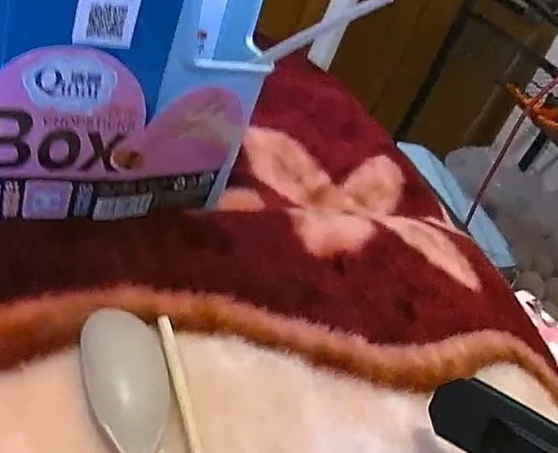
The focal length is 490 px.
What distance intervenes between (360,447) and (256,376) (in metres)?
0.048

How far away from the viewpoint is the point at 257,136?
0.317m

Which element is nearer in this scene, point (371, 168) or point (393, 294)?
point (393, 294)

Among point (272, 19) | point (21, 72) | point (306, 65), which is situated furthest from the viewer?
point (272, 19)

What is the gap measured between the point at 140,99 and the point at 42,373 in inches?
4.05

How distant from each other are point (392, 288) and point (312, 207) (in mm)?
85

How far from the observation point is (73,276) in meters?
0.170

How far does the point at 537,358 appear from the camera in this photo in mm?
282

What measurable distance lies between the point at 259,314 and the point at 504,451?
109mm

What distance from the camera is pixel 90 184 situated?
0.611 ft

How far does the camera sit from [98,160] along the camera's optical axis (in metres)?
0.180

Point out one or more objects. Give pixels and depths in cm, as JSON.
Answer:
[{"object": "beige spoon", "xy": [126, 388], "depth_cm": 13.6}, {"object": "light blue utensil box", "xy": [22, 92], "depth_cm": 14.7}, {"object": "single chopstick", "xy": [186, 411], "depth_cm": 14.5}]

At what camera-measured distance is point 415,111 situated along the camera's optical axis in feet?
2.052

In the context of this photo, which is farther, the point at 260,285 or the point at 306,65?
the point at 306,65

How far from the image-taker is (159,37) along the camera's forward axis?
0.162m

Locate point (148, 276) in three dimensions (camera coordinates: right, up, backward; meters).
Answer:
(-0.051, -0.019, -0.186)

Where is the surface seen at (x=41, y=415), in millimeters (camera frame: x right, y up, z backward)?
(-69, -55, -125)

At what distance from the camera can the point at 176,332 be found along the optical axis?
17.0 centimetres
